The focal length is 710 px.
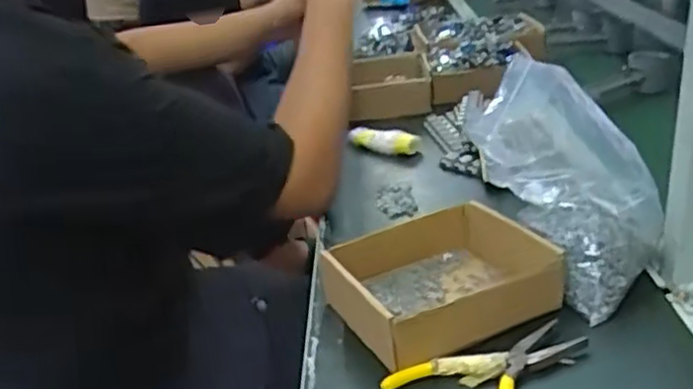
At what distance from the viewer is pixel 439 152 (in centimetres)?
95.8

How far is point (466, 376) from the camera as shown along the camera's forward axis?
1.751 ft

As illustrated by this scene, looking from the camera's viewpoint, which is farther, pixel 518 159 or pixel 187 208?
pixel 187 208

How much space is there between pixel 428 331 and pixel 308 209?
0.306 meters

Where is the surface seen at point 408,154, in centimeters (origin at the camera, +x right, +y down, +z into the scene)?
(8.5, -5.5, 98.4)

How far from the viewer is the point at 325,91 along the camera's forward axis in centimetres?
77.8

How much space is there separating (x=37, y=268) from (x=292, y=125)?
1.086 feet

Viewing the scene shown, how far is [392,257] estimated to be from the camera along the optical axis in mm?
684

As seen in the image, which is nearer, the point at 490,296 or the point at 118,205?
the point at 490,296

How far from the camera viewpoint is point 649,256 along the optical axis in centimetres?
62.3

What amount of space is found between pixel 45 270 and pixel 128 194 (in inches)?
5.85

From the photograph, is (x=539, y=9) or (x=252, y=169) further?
(x=539, y=9)

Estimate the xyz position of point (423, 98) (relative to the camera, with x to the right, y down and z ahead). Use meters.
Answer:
(0.125, -0.155, 1.143)

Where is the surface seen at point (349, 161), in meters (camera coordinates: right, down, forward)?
(0.005, -0.047, 1.020)

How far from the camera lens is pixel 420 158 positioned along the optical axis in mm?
969

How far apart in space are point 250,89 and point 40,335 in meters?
1.251

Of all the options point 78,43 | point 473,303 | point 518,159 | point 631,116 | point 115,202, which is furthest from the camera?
point 631,116

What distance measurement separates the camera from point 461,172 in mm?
911

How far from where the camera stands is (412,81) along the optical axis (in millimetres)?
1137

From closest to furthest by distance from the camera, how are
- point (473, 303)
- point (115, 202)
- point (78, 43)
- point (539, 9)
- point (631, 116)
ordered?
1. point (473, 303)
2. point (78, 43)
3. point (115, 202)
4. point (631, 116)
5. point (539, 9)

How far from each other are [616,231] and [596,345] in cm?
9.7

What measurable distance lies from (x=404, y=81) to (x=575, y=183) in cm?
53.1

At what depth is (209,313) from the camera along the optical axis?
0.892 metres
